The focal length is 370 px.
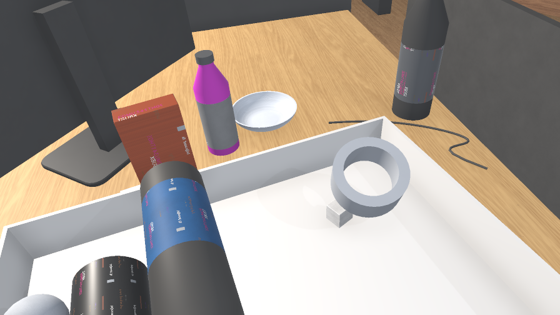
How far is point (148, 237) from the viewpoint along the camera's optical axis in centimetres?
43.3

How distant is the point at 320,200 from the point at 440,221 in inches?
7.09

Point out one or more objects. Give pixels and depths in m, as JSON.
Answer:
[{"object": "block", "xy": [337, 214], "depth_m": 0.543}, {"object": "monitor", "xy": [79, 77], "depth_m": 0.642}]

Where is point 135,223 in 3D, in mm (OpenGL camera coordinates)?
(-226, -103, -586)

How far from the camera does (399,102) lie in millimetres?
751

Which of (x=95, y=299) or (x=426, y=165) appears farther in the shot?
(x=426, y=165)

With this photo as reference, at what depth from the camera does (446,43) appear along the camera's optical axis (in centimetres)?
112.8

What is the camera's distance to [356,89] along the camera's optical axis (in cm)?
86.8

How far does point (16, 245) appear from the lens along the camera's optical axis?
52.1 centimetres

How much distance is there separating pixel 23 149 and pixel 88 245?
20.2cm

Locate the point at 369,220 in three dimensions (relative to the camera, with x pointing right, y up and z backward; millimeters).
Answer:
(135, -96, -565)

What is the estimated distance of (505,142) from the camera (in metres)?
0.952

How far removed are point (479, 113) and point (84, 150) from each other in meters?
0.991

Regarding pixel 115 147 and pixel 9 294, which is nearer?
pixel 9 294

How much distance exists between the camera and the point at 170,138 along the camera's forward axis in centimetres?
55.8

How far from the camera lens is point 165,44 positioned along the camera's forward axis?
0.833 metres

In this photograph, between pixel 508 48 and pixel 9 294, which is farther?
pixel 508 48

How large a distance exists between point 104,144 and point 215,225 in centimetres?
39.2
